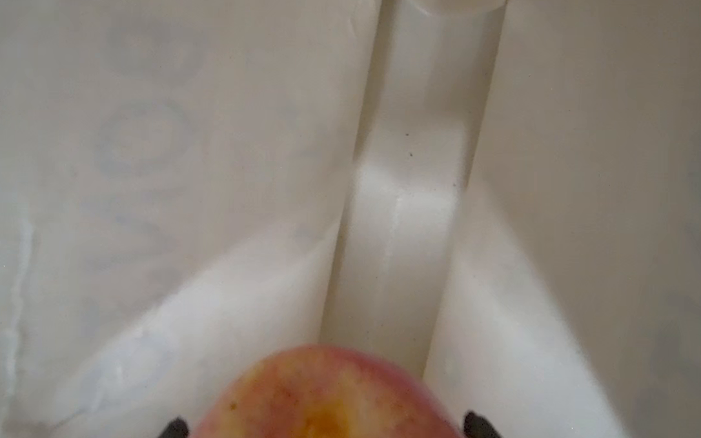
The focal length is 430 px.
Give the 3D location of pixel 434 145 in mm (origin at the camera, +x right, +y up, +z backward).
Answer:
(35, 30, -185)

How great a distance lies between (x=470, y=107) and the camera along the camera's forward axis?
7.08 inches

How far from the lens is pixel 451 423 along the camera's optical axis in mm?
78

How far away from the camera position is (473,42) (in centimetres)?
17.5

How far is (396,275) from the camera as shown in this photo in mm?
201

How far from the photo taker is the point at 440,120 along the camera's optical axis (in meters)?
0.182

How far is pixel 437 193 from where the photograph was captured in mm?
189

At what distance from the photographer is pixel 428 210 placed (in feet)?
0.629

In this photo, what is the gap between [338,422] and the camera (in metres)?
0.072

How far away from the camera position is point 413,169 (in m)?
0.188

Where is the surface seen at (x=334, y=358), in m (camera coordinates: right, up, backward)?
(-0.003, -0.024, -0.080)
